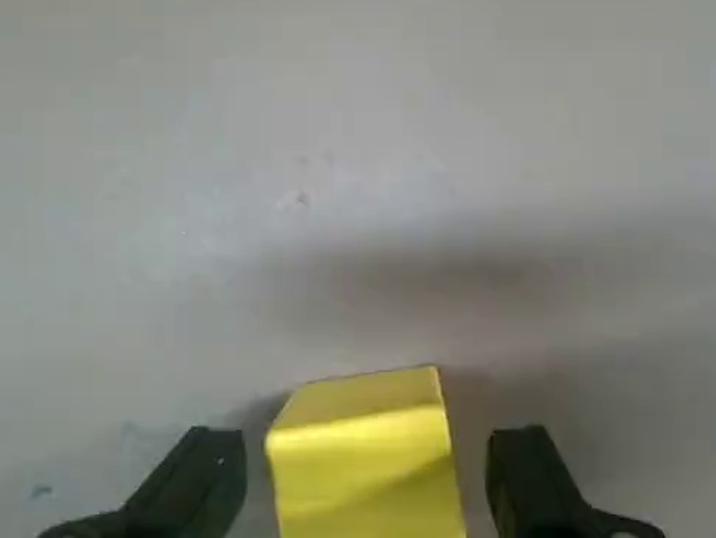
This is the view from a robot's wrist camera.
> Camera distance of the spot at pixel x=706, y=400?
I'd say 18.8 cm.
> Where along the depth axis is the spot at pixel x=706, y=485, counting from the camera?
Roughly 19.0 cm from the viewpoint.
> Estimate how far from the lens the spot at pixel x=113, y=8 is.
Depth: 19.7 cm.
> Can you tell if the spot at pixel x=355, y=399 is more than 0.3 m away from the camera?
No
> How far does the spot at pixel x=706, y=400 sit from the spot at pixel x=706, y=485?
Somewhere around 3.0 cm.
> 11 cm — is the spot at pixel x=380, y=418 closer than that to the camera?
No
